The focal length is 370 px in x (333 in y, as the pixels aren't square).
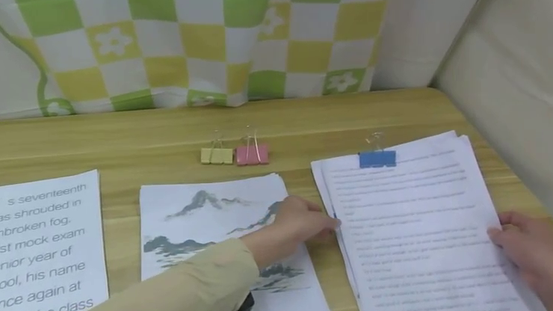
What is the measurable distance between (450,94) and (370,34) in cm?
24.1

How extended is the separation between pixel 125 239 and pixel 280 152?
0.277m

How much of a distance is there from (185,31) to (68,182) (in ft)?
1.019

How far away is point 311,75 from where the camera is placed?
68.3 cm

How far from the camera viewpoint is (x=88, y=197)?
1.655ft

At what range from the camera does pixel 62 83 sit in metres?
0.559

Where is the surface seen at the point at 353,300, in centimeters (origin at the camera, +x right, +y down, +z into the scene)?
(9.0, 19.2, 46.2)

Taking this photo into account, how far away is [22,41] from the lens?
48.1cm

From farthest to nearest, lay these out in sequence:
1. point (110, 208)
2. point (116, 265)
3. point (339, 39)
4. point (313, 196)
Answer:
point (339, 39) → point (313, 196) → point (110, 208) → point (116, 265)

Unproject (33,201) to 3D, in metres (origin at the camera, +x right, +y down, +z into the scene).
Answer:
(-0.347, 0.074, 0.486)

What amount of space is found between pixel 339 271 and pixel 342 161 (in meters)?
0.176

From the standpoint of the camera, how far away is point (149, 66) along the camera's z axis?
0.597 meters

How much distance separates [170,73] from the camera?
60.9 centimetres

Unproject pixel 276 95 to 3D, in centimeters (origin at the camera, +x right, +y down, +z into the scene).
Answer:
(0.0, -12.9, 72.0)

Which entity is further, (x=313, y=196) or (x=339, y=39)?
(x=339, y=39)

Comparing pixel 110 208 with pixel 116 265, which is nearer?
pixel 116 265

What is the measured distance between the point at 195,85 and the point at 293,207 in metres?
0.317

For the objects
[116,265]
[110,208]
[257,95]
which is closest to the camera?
[116,265]

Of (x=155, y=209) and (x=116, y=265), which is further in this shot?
(x=155, y=209)

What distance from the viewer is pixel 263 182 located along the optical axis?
1.836 feet

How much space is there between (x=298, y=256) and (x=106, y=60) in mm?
446

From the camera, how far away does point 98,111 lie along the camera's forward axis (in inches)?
24.83

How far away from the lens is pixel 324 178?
21.86 inches
